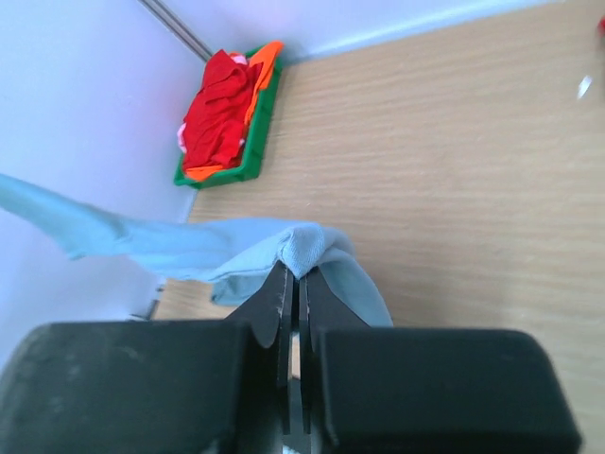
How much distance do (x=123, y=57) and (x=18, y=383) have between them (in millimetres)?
1010

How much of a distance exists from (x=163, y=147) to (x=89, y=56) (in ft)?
0.825

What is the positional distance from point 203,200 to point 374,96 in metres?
0.476

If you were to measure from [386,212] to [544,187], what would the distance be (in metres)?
0.234

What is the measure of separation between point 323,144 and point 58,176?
56.1cm

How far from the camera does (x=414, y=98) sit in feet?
2.269

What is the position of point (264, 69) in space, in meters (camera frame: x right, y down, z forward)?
(-0.094, -0.369, 0.868)

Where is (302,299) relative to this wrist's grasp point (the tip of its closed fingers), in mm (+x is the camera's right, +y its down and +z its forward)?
(3, 2, -46)

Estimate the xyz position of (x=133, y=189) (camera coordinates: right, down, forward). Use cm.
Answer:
(-41.7, -9.1, 90.3)

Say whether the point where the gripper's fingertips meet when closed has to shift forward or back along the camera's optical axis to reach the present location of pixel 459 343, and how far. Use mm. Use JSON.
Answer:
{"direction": "back", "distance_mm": 115}

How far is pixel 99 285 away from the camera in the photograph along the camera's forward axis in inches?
33.58

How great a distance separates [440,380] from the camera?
0.105 ft

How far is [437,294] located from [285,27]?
2.318 ft

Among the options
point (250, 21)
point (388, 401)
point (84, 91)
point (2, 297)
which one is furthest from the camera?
point (250, 21)

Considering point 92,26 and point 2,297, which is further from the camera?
point 92,26

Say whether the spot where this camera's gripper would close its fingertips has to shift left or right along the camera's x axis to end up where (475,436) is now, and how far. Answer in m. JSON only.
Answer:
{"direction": "right", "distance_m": 0.017}

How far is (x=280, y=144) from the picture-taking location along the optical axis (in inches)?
33.45

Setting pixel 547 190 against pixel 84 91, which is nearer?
pixel 547 190

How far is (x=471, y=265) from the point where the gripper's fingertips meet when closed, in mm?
453

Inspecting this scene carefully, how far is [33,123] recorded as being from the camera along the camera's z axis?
2.386ft

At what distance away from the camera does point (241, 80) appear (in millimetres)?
846

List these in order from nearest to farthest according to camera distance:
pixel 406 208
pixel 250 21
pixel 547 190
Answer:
pixel 547 190, pixel 406 208, pixel 250 21

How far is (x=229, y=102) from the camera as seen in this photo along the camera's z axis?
0.852m

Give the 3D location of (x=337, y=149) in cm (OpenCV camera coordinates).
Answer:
(6.9, -15.5, 74.8)

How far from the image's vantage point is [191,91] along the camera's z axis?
102.1 centimetres

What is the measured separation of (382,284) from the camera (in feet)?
1.944

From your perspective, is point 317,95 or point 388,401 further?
point 317,95
